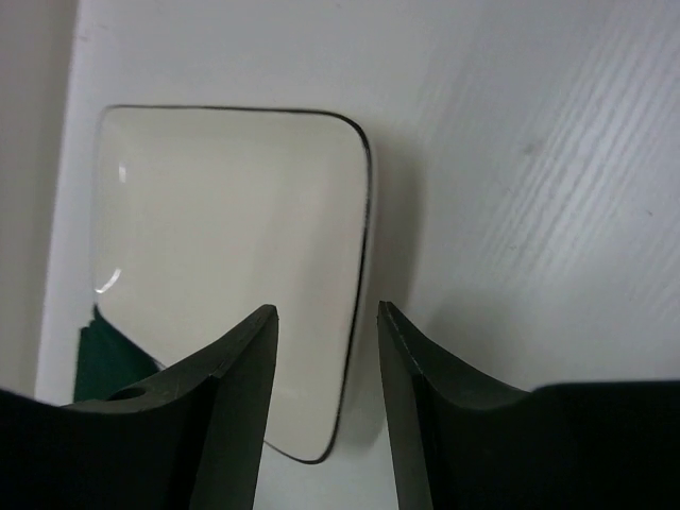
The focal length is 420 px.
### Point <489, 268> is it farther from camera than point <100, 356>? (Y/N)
N

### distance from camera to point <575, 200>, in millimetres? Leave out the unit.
141

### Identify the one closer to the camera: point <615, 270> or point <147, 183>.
point <615, 270>

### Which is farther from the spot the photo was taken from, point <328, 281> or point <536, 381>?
point <328, 281>

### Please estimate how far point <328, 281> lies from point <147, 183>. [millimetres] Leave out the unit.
200

